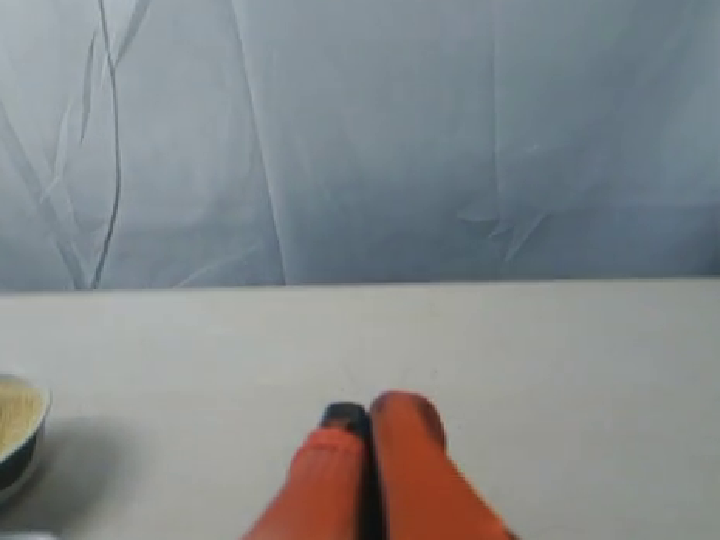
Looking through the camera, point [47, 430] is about 23.4 inches away.
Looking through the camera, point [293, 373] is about 24.6 inches away.
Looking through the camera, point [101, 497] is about 20.7 inches away.
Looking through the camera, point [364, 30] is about 28.4 inches away.
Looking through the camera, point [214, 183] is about 32.8 inches away.
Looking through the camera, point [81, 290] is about 37.0 inches away.
